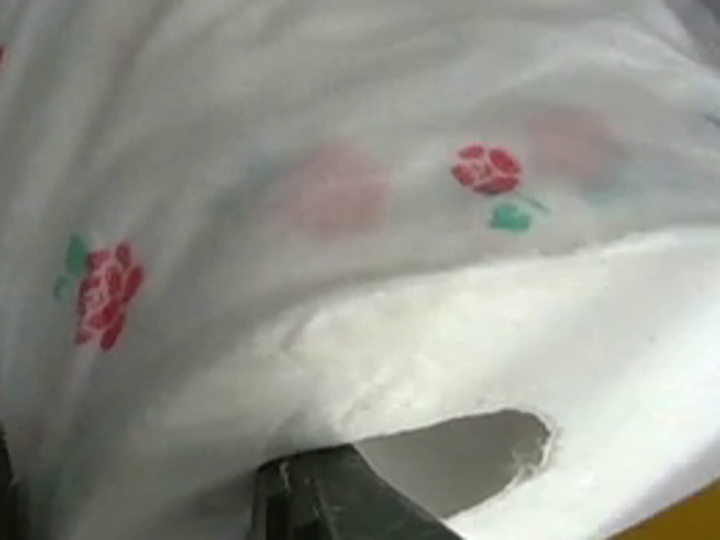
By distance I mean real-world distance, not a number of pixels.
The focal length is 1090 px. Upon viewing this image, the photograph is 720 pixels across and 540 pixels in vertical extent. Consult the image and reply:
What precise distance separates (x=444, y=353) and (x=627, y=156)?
0.03 metres

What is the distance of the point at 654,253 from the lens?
0.10 m

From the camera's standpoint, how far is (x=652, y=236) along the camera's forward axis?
10.2 centimetres

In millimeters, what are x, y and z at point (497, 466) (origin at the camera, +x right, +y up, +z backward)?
(16, -23, -133)

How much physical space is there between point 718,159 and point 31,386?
2.81 inches

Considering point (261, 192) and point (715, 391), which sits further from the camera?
point (715, 391)

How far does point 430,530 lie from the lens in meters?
0.09

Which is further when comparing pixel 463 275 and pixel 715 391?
pixel 715 391

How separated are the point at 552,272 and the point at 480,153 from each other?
0.01 meters

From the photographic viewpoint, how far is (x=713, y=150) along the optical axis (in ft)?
0.36

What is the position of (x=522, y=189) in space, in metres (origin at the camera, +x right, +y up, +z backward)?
(0.014, 0.007, -0.100)

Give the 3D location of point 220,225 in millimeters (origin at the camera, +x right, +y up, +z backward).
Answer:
(-13, 4, -98)

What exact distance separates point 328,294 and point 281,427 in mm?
17

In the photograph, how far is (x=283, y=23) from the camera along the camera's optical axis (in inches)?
4.21

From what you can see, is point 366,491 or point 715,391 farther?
point 715,391

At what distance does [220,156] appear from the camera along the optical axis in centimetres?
10.1

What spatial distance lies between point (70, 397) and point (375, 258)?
0.03 meters

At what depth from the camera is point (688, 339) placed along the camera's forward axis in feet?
0.39

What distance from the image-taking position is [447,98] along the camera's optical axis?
0.341ft

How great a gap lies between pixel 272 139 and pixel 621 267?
0.111 ft

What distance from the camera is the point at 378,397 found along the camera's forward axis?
10.6 cm
